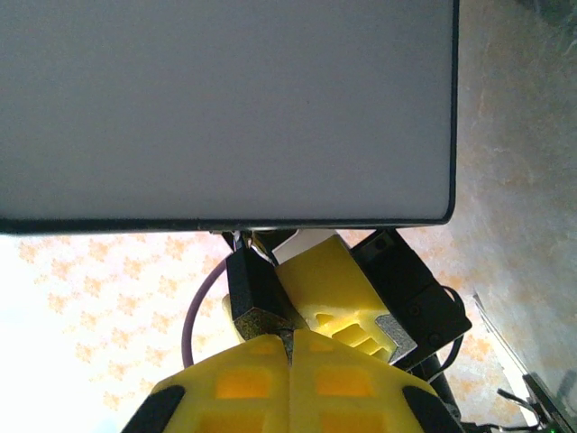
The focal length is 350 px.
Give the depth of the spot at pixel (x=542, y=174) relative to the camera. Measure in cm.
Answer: 16.4 cm
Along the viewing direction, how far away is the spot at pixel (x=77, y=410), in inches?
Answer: 32.0 in
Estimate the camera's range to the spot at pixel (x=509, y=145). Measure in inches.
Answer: 7.3 in
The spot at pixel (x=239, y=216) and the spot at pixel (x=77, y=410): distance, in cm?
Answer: 98.8 cm
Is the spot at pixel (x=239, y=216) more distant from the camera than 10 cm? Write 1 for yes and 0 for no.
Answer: 0
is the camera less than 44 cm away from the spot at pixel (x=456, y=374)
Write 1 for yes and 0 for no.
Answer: 0
